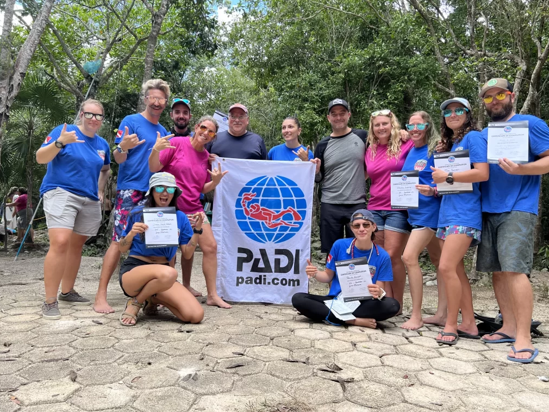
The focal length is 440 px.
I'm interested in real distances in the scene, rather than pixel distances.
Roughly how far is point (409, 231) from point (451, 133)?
3.19 ft

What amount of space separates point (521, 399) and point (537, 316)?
287 centimetres

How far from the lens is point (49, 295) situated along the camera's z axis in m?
3.78

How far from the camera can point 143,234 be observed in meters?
3.71

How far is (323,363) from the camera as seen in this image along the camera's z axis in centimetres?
283

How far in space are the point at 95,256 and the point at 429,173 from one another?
7173 millimetres

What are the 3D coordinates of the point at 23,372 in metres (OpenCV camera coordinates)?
(-1.46, 0.97, 2.55)

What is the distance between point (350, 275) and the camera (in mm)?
3597

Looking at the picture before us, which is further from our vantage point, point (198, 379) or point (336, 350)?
point (336, 350)

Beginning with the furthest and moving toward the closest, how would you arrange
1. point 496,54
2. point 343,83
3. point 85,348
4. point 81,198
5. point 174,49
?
1. point 174,49
2. point 343,83
3. point 496,54
4. point 81,198
5. point 85,348

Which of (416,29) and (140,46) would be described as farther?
(140,46)

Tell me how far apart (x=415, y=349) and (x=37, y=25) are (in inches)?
211

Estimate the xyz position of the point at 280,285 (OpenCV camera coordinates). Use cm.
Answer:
(7, 85, 470)

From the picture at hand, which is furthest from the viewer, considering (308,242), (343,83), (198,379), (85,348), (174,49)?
(174,49)

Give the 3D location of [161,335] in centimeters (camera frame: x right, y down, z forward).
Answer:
(-85, 98, 331)

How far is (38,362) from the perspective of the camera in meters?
2.70

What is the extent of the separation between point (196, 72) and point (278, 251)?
14567 mm

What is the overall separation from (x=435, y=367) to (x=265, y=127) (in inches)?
664

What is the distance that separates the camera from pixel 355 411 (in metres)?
2.17

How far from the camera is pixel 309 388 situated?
2413 mm

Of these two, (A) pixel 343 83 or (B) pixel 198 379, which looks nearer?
(B) pixel 198 379

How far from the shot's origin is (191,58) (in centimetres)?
1429

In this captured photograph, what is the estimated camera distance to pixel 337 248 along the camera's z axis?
3.90m
